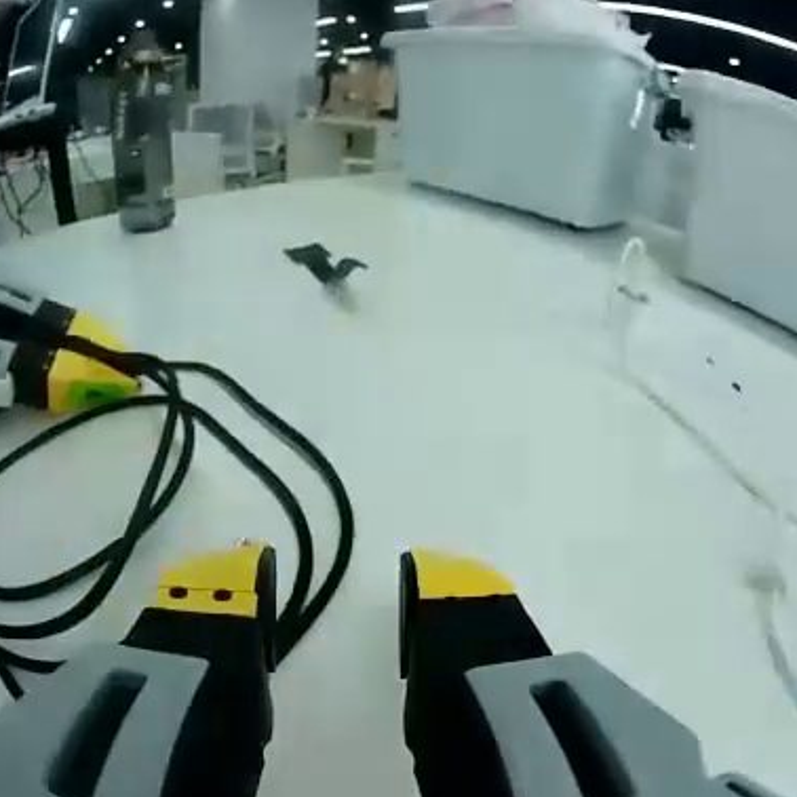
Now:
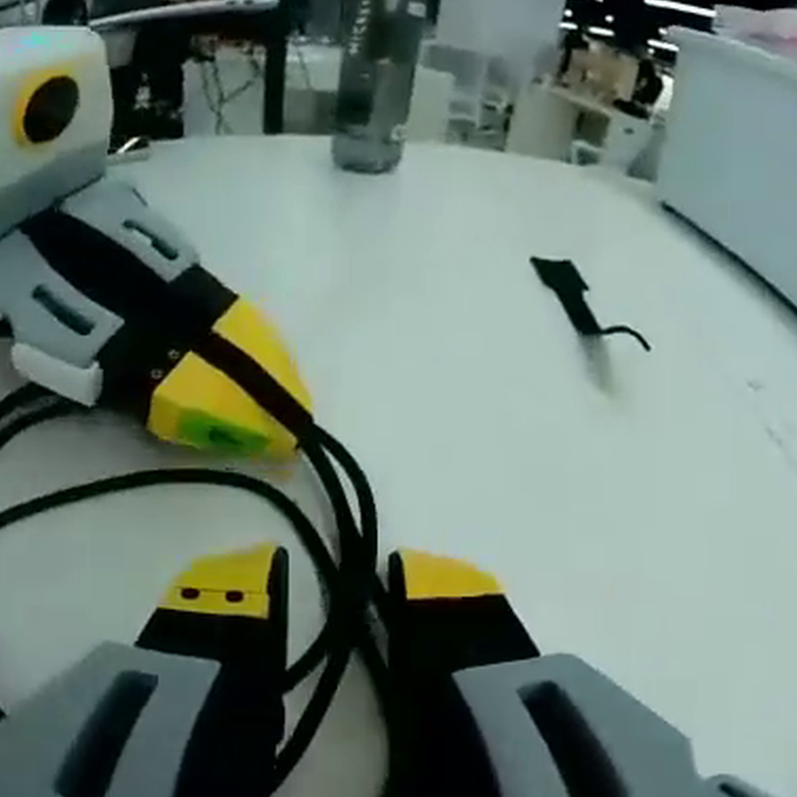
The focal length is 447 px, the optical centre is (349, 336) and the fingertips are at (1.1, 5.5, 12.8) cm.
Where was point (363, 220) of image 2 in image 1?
[155, 266]
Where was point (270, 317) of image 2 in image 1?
[97, 315]
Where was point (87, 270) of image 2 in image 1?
out of view
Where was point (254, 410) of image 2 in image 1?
[106, 370]
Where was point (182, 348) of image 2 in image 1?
[54, 348]
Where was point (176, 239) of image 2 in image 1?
[26, 288]
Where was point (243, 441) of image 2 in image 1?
[105, 392]
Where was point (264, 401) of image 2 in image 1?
[111, 364]
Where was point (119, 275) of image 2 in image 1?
[1, 318]
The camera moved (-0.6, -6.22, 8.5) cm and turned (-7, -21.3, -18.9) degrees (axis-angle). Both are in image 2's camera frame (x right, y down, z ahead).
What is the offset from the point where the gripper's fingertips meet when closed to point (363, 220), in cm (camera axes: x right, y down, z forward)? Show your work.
Match in image 1: (155, 266)
Lens distortion: too large to triangulate
Estimated depth ≈ 32.4 cm
Right of the camera ≈ 1.1 cm
Down from the camera ≈ -8.6 cm
Offset = (right, down, depth) - fingertips = (1.1, -8.6, 32.4) - (1.1, 5.5, 12.8) = (0.0, -14.1, 19.6) cm
Between the fingers? no
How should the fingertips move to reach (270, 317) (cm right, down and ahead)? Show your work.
Match in image 1: (97, 315)
Lens distortion: too large to triangulate
Estimated depth ≈ 22.1 cm
Right of the camera = (x - centre x) × depth / focal length = (270 - 349) × 22.1 / 447 = -3.9 cm
Down from the camera = (y - centre y) × depth / focal length = (317 - 336) × 22.1 / 447 = -0.9 cm
Offset = (right, down, depth) - fingertips = (-3.9, -0.9, 22.1) - (1.1, 5.5, 12.8) = (-5.0, -6.4, 9.3) cm
Between the fingers? no
